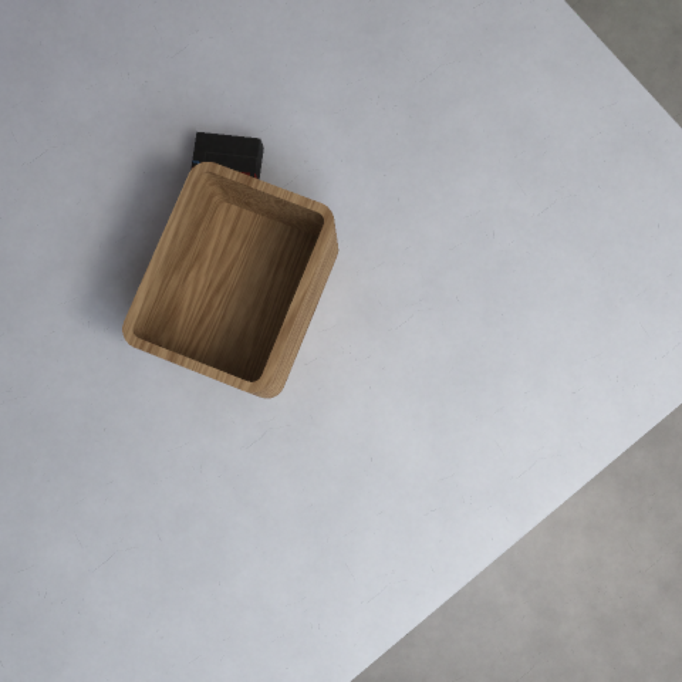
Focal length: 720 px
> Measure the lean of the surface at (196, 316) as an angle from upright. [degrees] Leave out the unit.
90
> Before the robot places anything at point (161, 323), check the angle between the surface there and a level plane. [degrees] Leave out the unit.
89
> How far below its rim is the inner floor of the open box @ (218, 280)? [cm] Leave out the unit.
7.8
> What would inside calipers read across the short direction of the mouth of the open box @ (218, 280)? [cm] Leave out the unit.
10.8
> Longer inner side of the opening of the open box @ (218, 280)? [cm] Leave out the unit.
14.4
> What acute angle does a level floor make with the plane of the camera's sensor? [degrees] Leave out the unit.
8
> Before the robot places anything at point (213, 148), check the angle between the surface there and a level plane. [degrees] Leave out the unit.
0
